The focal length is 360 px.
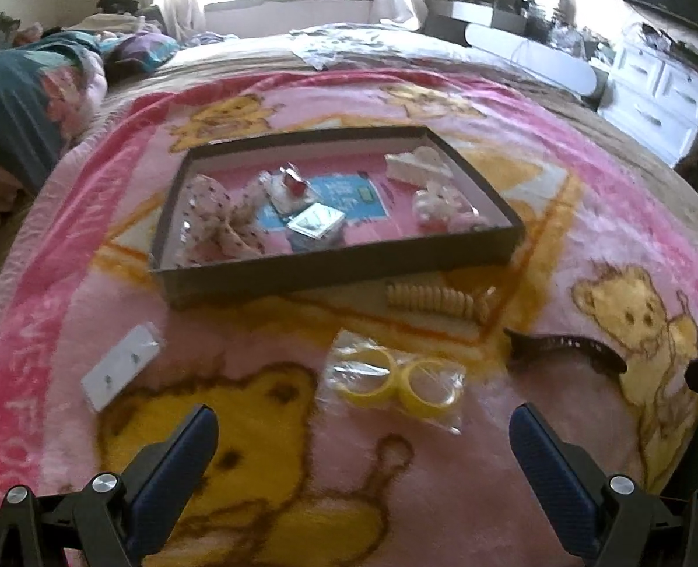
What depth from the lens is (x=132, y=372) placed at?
7.77 inches

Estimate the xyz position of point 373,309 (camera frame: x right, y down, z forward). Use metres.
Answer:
(0.017, 0.018, 0.256)

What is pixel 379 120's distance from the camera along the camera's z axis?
1.717ft

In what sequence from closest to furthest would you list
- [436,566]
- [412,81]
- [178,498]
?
[178,498] < [436,566] < [412,81]

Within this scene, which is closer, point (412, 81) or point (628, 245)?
point (628, 245)

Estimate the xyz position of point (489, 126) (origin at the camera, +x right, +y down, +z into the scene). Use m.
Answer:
(0.237, -0.273, 0.542)

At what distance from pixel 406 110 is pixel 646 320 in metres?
0.495

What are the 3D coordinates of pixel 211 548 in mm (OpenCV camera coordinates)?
(-73, 134, 137)

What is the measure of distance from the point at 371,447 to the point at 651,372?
0.248m

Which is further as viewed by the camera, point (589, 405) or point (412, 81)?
point (412, 81)

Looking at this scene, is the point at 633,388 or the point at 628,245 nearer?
the point at 633,388

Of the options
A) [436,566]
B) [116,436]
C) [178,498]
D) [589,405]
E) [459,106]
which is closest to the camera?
[178,498]

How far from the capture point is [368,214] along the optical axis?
33.6 cm

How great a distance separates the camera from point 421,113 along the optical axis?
0.564 meters

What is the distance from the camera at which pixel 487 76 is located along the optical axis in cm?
83.3

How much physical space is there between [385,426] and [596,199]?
0.445 m

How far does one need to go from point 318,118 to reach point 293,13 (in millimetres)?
2472

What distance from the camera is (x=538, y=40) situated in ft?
5.477

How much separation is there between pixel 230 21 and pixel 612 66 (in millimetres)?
2496

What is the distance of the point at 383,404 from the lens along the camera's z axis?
18.9 centimetres

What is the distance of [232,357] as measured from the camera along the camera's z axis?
0.224 metres

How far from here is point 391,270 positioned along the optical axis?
10.81 inches
